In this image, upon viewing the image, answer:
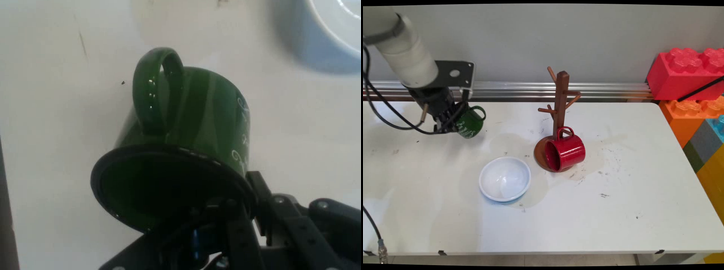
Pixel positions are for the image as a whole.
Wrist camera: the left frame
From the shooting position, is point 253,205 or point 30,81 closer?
point 253,205

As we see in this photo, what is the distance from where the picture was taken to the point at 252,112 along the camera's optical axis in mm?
343

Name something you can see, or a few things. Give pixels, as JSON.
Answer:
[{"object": "green mug", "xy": [186, 141]}]

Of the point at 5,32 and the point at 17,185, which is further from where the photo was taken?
the point at 17,185

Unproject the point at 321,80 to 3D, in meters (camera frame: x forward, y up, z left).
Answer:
(0.319, 0.051, -0.130)

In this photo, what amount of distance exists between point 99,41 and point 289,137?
219mm

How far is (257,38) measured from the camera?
323mm

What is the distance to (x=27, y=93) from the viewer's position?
400 millimetres

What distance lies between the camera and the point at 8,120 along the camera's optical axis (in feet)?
1.365

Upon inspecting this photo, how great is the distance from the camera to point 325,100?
0.322 metres

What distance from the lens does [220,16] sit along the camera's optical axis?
32.6 centimetres

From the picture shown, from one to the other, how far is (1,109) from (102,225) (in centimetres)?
18.7

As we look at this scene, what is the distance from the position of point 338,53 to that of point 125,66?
0.207 metres

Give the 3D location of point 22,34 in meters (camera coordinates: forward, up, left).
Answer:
(0.381, 0.111, 0.176)

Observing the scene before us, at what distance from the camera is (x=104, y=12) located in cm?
35.3

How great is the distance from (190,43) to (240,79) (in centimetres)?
6.1

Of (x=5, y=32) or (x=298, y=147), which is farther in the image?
(x=5, y=32)

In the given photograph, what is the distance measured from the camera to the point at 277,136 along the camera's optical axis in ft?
1.125
